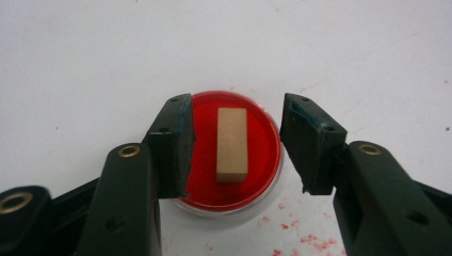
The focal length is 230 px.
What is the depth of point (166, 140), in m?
0.078
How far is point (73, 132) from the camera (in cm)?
15.3
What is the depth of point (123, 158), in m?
0.073
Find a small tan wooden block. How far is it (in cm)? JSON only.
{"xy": [232, 144], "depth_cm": 11.5}
